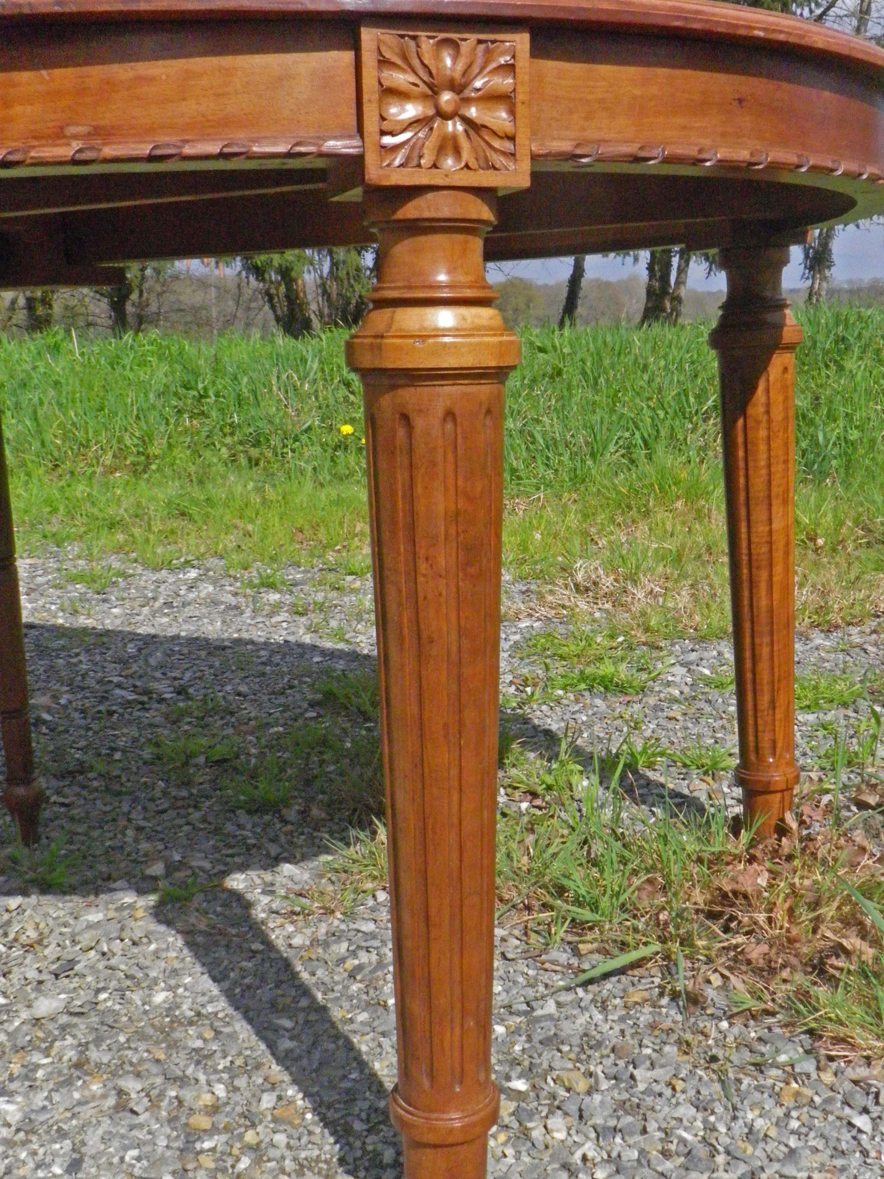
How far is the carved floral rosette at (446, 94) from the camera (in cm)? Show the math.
Edges: (448, 34), (448, 171)
True size ≈ 7.1 cm
Size in pixels = 171 - 34 = 137 px
Focal length ≈ 1380 px
Distance from the camera = focal length · true size / size in pixels = 1380 · 7.1 / 137 = 71.5 cm
